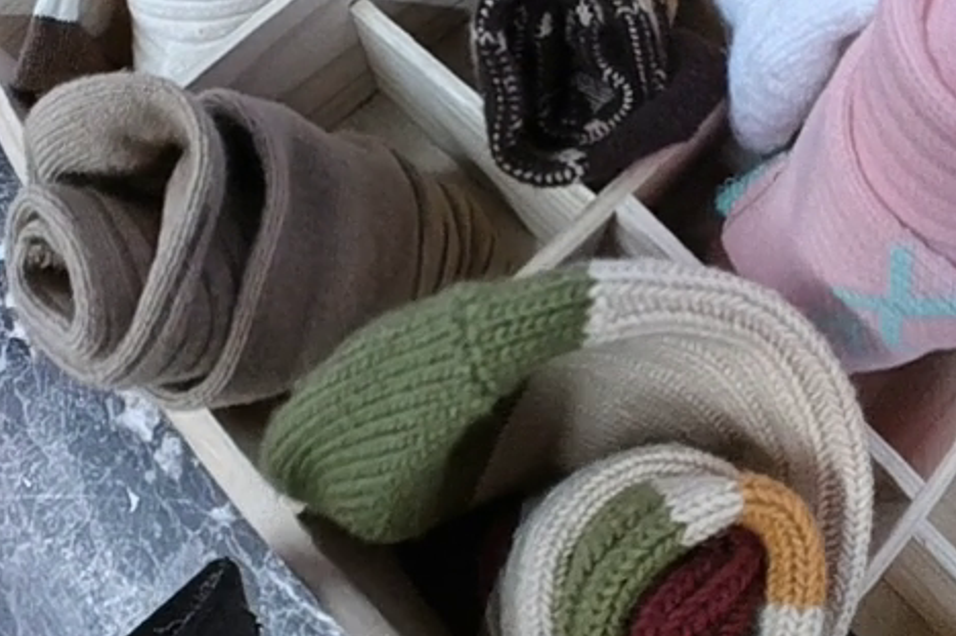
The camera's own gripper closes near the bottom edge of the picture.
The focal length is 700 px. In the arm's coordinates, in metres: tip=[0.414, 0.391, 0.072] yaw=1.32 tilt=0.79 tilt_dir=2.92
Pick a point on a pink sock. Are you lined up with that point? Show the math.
Pink sock: at (920, 219)
Spot straight below the gripper: (496, 606)
Offset right in the picture ~ 0.051 m
Offset up in the picture ~ 0.045 m
Picture right, in the arm's axes = (cos(yaw), sin(yaw)) = (cos(1.32), sin(1.32)) = (0.248, 0.969)
Picture up, in the arm's axes = (-sin(yaw), cos(yaw)) = (-0.969, 0.248)
Move = offset right * picture right + offset up * picture up = 0.051 * (0.248, 0.969) + 0.045 * (-0.969, 0.248) = (-0.031, 0.061) m
Target = tip + move = (0.414, 0.391) + (-0.031, 0.061) = (0.383, 0.452) m
Length of the move = sqrt((-0.031)**2 + 0.061**2) = 0.068 m
Lined up (within 0.02 m)? 0.068 >= 0.02, so no
